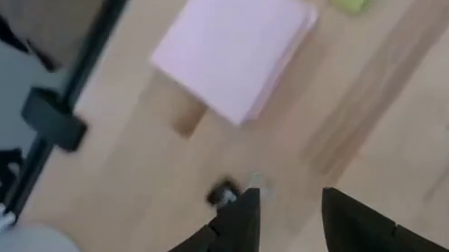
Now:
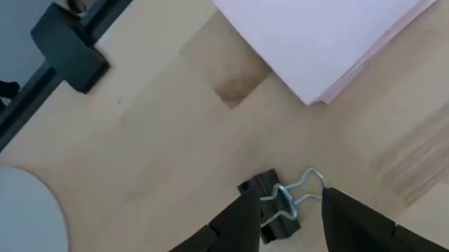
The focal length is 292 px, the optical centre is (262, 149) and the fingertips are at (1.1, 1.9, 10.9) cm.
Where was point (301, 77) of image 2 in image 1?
[229, 102]
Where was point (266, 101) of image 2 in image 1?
[210, 127]
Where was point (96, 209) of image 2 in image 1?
[106, 241]
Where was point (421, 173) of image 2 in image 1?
[338, 153]
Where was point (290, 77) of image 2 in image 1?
[221, 104]
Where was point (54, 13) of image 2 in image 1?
[36, 96]
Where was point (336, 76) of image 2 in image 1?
[253, 98]
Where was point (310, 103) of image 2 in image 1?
[240, 121]
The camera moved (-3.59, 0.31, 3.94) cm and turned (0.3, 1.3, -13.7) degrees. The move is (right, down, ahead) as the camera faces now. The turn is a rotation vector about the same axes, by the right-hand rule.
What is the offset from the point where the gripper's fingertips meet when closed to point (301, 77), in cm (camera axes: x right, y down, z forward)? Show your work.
Match in image 1: (229, 102)
Lens distortion: small
Without the rotation = (229, 102) rotated by (-0.3, -1.3, 13.7) degrees = (234, 96)
Parallax in x = 234 − 301 = -67 px
Pixels from centre = 234 − 262 = -28 px
Depth = (focal length × move right − pixels from centre × move ahead) / parallax = (292 × (-3.59) − (-28) × 3.94) / (-67) = (-1048.28 − (-110.32)) / (-67) = -937.96 / (-67) = 14.0 cm
Right of the camera = (x − centre x) × depth / focal length = (301 − 262) × 14.0 / 292 = 1.9 cm
Down from the camera = (y − centre y) × depth / focal length = (77 − 149) × 14.0 / 292 = -3.5 cm
Offset = (right, down, depth) − fingertips = (1.9, -3.5, 14.0) − (1.1, 1.9, 10.9) = (0.8, -5.4, 3.1) cm
If I closed now, would that point be between the fingertips? no
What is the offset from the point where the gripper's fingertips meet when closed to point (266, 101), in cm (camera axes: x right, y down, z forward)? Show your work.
Match in image 1: (210, 127)
Lens distortion: small
Without the rotation = (210, 127) rotated by (-0.3, -1.3, 13.7) degrees = (210, 116)
Parallax in x = 210 − 266 = -56 px
Pixels from centre = 210 − 262 = -52 px
Depth = (focal length × move right − pixels from centre × move ahead) / parallax = (292 × (-3.59) − (-52) × 3.94) / (-56) = (-1048.28 − (-204.88)) / (-56) = -843.4 / (-56) = 15.1 cm
Right of the camera = (x − centre x) × depth / focal length = (266 − 262) × 15.1 / 292 = 0.2 cm
Down from the camera = (y − centre y) × depth / focal length = (101 − 149) × 15.1 / 292 = -2.5 cm
Offset = (right, down, depth) − fingertips = (0.2, -2.5, 15.1) − (1.1, 1.9, 10.9) = (-0.9, -4.4, 4.2) cm
If I closed now, would that point be between the fingertips? no
